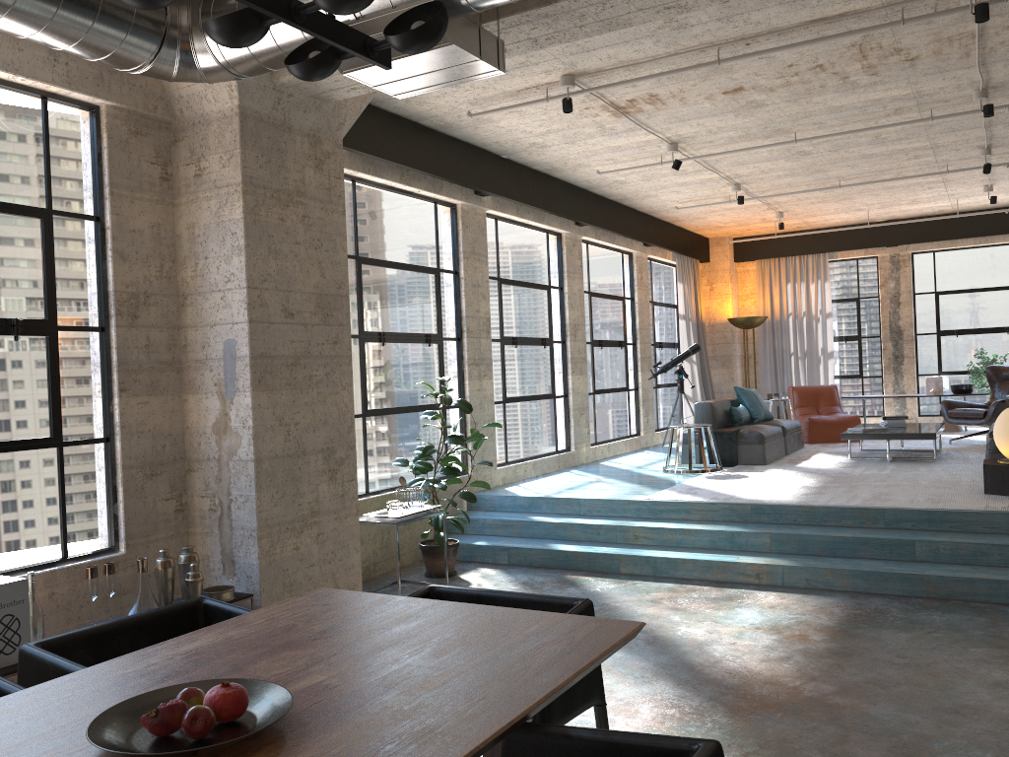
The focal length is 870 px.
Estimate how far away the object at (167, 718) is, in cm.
192.8
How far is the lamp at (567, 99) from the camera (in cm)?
631.0
